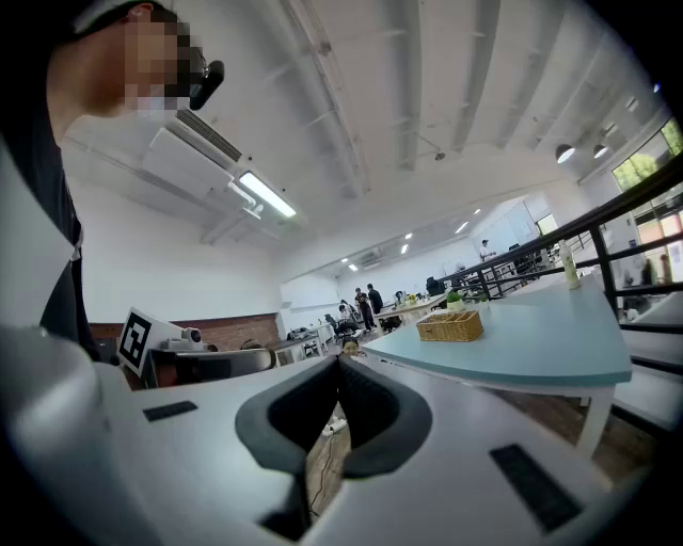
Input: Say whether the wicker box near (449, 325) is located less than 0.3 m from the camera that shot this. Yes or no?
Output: No
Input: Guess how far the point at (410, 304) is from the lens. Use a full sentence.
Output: From the lens, the point at (410, 304) is about 2.74 m away.
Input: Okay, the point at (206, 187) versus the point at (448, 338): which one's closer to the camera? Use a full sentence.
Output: The point at (206, 187) and the point at (448, 338) differ in depth, and the closer of them is the point at (448, 338).
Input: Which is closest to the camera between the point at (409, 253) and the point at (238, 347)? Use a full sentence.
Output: Checking the point at (409, 253) against the point at (238, 347), the one with less depth is the point at (238, 347).
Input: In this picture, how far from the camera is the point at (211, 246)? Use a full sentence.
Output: The point at (211, 246) appears at a camera distance of 2.41 m.
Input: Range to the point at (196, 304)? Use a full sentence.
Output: From where the picture was taken, the point at (196, 304) is about 1.88 m away.
